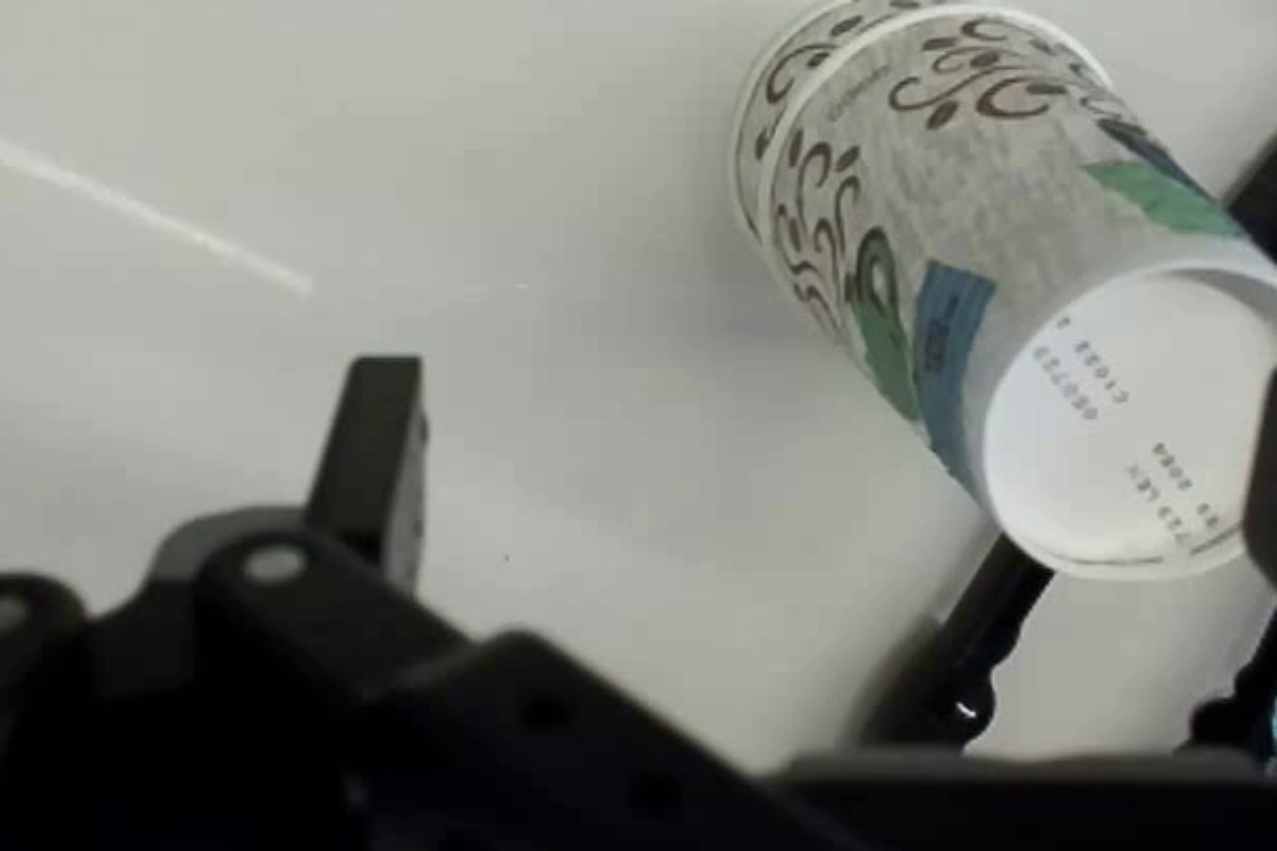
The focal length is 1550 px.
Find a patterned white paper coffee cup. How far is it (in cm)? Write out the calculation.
Location: (1020, 215)
Endpoints: (892, 403), (1167, 153)
Span in the image = √((1167 − 892)² + (403 − 153)²) = 372 px
True span ≈ 6.6 cm
Distance = focal length × true span ÷ span in the image = 1550 × 6.6 ÷ 372 = 27.5 cm
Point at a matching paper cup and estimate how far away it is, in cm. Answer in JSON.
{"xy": [780, 95], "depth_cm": 36.2}
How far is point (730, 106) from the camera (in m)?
0.38
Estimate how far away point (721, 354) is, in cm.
40.4
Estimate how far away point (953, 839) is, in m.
0.09
